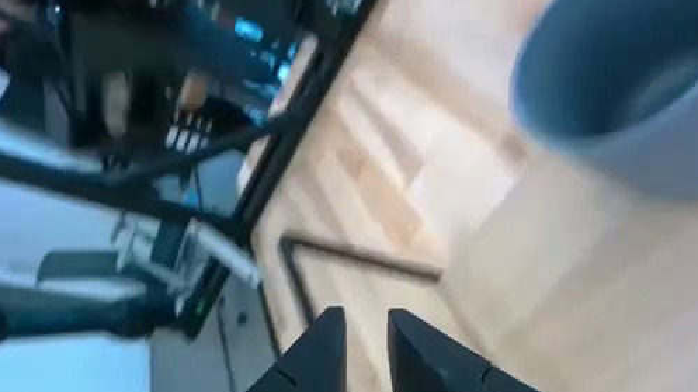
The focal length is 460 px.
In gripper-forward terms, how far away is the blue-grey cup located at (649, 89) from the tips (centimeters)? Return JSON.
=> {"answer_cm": 15.5}
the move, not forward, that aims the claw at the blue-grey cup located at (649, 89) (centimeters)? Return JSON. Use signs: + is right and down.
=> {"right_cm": 15.4, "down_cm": -5.0}
